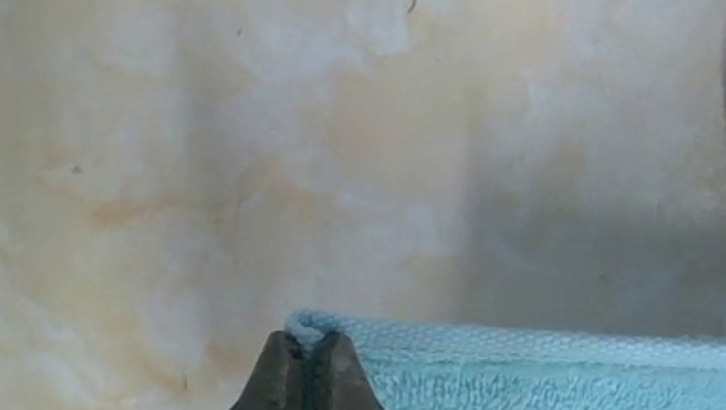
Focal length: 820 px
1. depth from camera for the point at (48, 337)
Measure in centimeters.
That's 26.1 centimeters.
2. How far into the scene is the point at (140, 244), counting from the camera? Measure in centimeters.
I'd estimate 25.8 centimeters.
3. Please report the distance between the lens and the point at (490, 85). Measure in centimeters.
Approximately 25.3 centimeters.
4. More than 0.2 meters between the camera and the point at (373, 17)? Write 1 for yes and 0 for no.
1
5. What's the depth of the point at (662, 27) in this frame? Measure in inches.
The point at (662, 27) sits about 9.9 inches away.
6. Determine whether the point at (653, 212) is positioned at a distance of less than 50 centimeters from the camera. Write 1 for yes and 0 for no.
1
